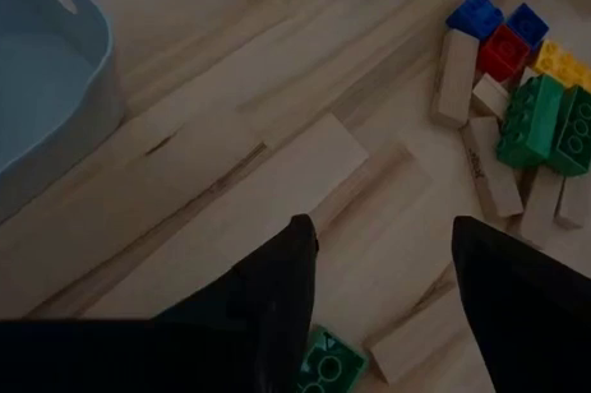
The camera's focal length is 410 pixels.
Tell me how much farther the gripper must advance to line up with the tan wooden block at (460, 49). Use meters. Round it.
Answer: 0.24 m along the approach axis.
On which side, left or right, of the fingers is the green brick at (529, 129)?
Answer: Easy: right.
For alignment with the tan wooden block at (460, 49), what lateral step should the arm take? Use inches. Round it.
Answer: 3 in right, roughly.
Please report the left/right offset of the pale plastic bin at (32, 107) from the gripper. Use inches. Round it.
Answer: That's 7 in left.
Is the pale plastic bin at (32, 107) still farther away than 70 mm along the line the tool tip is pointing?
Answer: yes
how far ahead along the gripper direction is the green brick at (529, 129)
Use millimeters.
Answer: I'd say 177 mm.
